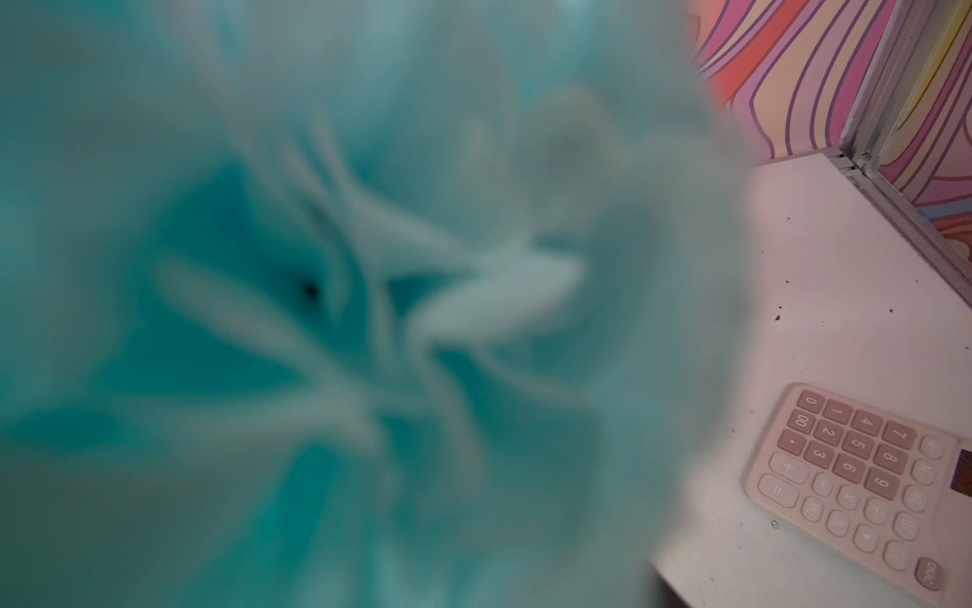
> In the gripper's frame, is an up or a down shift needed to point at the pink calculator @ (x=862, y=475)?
down
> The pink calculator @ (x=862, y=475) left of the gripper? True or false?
false
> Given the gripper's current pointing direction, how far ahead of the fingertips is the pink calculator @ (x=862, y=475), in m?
0.119 metres
